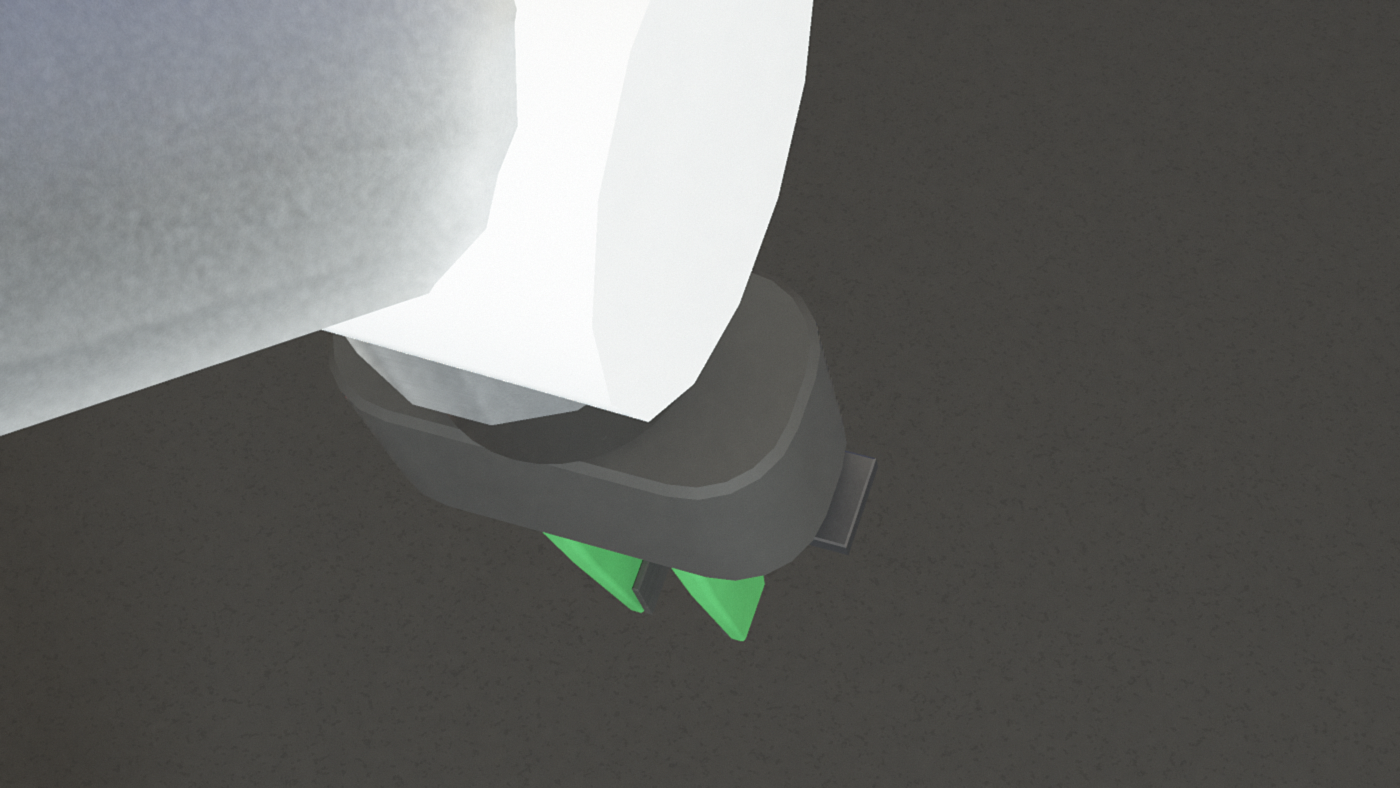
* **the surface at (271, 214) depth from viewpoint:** 274 mm.
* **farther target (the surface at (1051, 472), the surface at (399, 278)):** The surface at (1051, 472).
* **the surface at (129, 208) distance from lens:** 241 mm.
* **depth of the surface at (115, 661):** 853 mm.
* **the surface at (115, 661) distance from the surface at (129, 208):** 644 mm.
